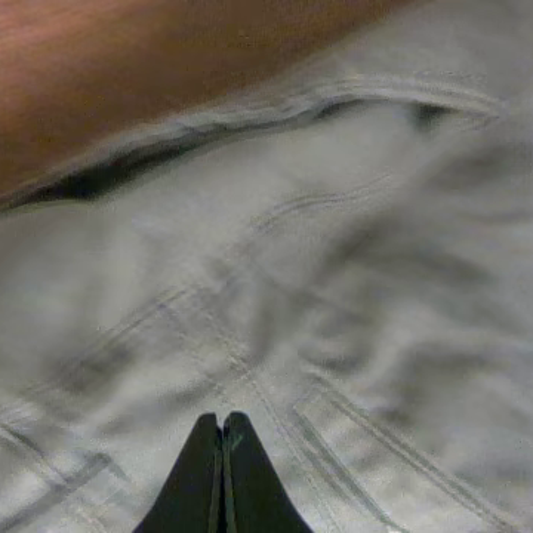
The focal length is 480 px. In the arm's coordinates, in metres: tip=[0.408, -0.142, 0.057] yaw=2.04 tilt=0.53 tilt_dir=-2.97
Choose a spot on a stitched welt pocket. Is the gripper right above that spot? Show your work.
Stitched welt pocket: pixel (396, 490)
Going straight down, the gripper lands at: (190, 374)
Gap right in the picture ~ 0.076 m
Gap up in the picture ~ -0.044 m
Picture right, in the arm's axes = (cos(yaw), sin(yaw)) = (cos(2.04), sin(2.04)) = (-0.452, 0.892)
Picture up, in the arm's axes = (-sin(yaw), cos(yaw)) = (-0.892, -0.452)
Move = gap right * picture right + gap up * picture up = 0.076 * (-0.452, 0.892) + (-0.044) * (-0.892, -0.452) = (0.005, 0.088) m
Target = tip + move = (0.408, -0.142) + (0.005, 0.088) = (0.413, -0.054) m
Distance to move = sqrt(0.005**2 + 0.088**2) = 0.088 m
Lined up (within 0.02 m)? 0.088 >= 0.02, so no
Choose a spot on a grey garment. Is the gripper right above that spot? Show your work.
Grey garment: pixel (396, 276)
Going straight down, the gripper lands at: (190, 374)
Gap right in the picture ~ 0.077 m
Gap up in the picture ~ 0.035 m
Picture right, in the arm's axes = (cos(yaw), sin(yaw)) = (cos(2.04), sin(2.04)) = (-0.452, 0.892)
Picture up, in the arm's axes = (-sin(yaw), cos(yaw)) = (-0.892, -0.452)
Move = gap right * picture right + gap up * picture up = 0.077 * (-0.452, 0.892) + 0.035 * (-0.892, -0.452) = (-0.066, 0.053) m
Target = tip + move = (0.408, -0.142) + (-0.066, 0.053) = (0.342, -0.089) m
Distance to move = sqrt((-0.066)**2 + 0.053**2) = 0.085 m
Lined up (within 0.02 m)? 0.085 >= 0.02, so no
